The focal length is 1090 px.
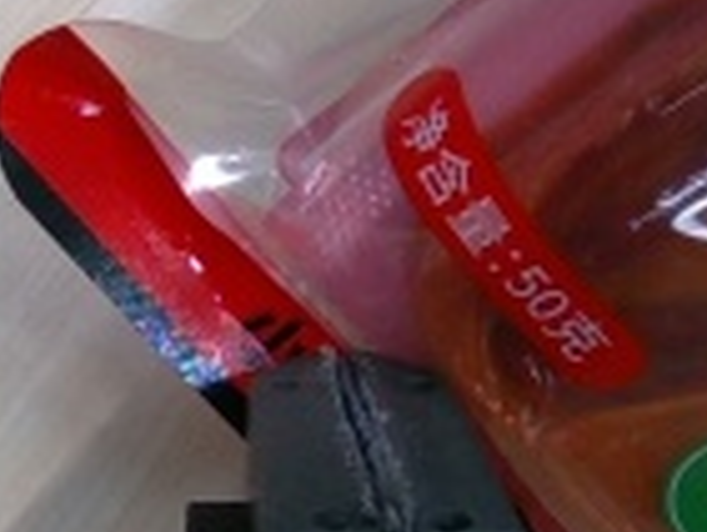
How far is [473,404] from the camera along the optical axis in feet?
0.309

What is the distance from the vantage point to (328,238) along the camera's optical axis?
0.310ft

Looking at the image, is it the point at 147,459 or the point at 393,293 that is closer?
the point at 393,293

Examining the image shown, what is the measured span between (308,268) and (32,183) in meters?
0.024

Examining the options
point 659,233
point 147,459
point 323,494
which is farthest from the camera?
point 147,459

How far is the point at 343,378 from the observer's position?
0.306 ft

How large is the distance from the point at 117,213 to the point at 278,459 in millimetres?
25

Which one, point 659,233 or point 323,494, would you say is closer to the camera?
point 323,494

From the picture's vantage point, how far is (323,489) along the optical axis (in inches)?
3.10

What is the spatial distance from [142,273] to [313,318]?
0.015 metres

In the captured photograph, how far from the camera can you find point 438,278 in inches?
3.67

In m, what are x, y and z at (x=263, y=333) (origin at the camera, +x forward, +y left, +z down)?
(0.094, 0.008, 0.006)

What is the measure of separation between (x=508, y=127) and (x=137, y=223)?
0.103ft

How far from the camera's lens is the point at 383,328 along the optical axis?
0.096 meters

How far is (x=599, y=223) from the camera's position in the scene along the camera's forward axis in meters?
0.099

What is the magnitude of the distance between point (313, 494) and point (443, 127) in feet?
0.100

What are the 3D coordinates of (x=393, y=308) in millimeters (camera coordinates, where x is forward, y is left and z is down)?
(95, -3, 4)

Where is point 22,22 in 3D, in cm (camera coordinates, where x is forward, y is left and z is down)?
(14.7, 4.5, -3.3)

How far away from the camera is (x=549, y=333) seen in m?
0.091

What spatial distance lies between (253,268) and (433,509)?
2.7 centimetres

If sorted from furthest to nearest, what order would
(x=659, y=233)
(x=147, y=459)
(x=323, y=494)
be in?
(x=147, y=459), (x=659, y=233), (x=323, y=494)

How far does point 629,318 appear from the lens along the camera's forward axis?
0.105m
